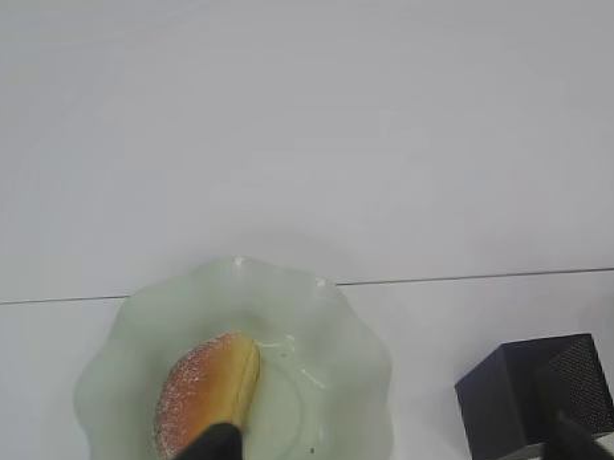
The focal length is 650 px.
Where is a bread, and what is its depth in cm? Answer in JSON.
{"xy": [210, 387], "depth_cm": 45.3}
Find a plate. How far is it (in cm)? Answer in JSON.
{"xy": [318, 443], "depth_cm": 51.1}
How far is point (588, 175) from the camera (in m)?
0.680
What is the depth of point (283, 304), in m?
0.520
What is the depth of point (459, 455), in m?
0.534
